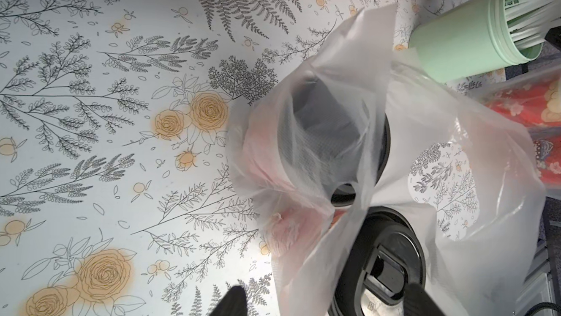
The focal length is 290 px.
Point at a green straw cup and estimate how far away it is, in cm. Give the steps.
Pixel: (462, 44)
Opposite edges: (464, 3), (496, 68)
Size in pixels = √((496 - 464)² + (68 - 3)²) = 72 px
Actual size ≈ 10.0 cm
Depth = focal length × actual size / size in pixels = 290 × 10.0 / 72 = 40.3 cm
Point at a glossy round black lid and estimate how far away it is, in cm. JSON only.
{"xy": [386, 257], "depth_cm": 19.6}
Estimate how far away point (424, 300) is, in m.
0.084
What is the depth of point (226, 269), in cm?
31.5
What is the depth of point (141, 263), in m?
0.276
